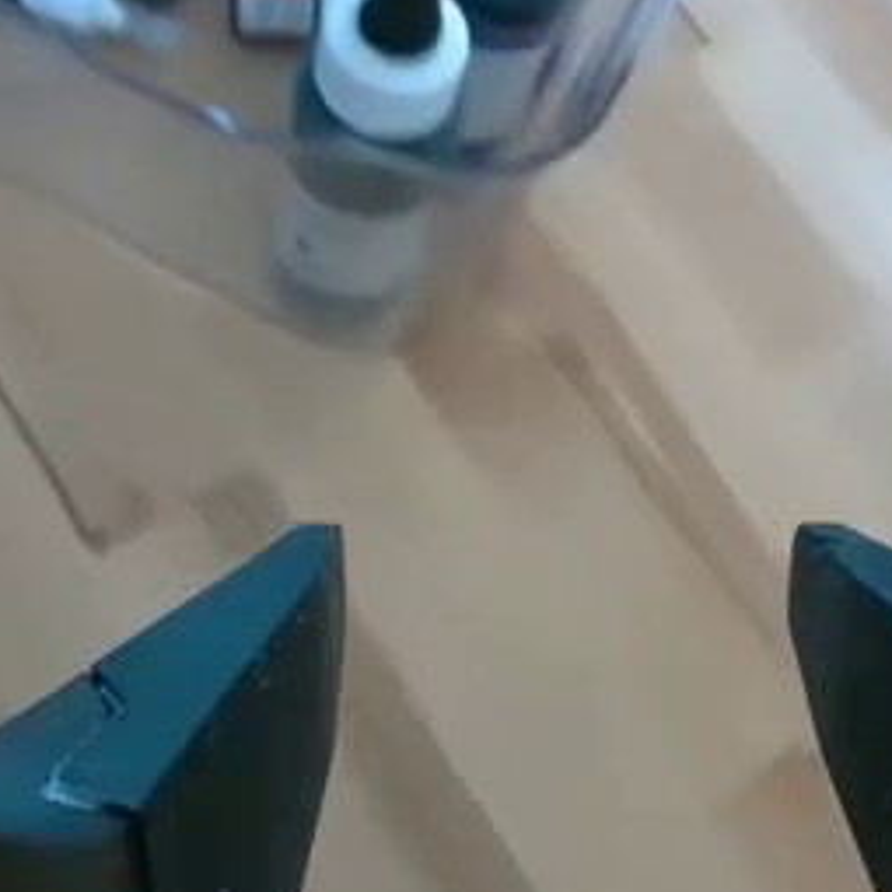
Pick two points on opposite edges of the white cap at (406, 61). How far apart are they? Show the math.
Physical span ≈ 2.7 cm
Endpoints: (315, 47), (463, 70)
Apparent span = sqrt((463 - 315)^2 + (70 - 47)^2) = 150 px
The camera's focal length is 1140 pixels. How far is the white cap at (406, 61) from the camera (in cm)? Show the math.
Depth = focal length * physical span / apparent span = 1140 * 2.7 / 150 = 20.5 cm
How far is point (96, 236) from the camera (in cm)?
28.3
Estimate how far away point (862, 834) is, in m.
0.093
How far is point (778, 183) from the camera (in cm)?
34.1
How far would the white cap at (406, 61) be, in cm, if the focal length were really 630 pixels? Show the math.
Depth = focal length * physical span / apparent span = 630 * 2.7 / 150 = 11.3 cm
